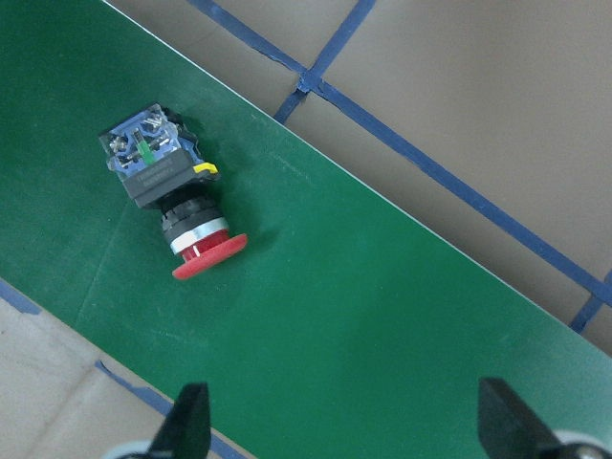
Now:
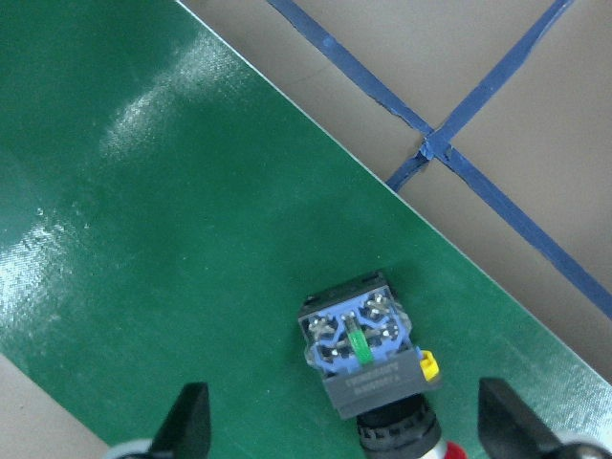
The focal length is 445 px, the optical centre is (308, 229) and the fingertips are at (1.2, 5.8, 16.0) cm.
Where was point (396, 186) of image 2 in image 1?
[281, 117]
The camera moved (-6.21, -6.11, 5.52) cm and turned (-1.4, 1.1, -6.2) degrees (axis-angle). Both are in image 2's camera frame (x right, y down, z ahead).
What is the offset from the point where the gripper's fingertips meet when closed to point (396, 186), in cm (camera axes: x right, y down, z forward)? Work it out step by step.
In image 1: (281, 117)
Lens distortion: small
Corrected for the turn = (281, 117) rotated by (1.4, -1.1, 6.2) degrees = (285, 103)
Disparity in x = 285 - 396 = -111 px
Pixels from centre = 285 - 308 = -23 px
Depth = (focal length × move right - pixels from centre × move ahead) / disparity = (445 × (-6.21) - (-23) × 5.52) / (-111) = (-2763.45 - (-126.96)) / (-111) = -2636.49 / (-111) = 23.8 cm
Right of the camera = (x - centre x) × depth / focal length = (396 - 308) × 23.8 / 445 = 4.7 cm
Down from the camera = (y - centre y) × depth / focal length = (186 - 229) × 23.8 / 445 = -2.3 cm
From the fingertips = (right, down, depth) - fingertips = (4.7, -2.3, 23.8) - (1.2, 5.8, 16.0) = (3.5, -8.1, 7.8) cm
Between the fingers? no
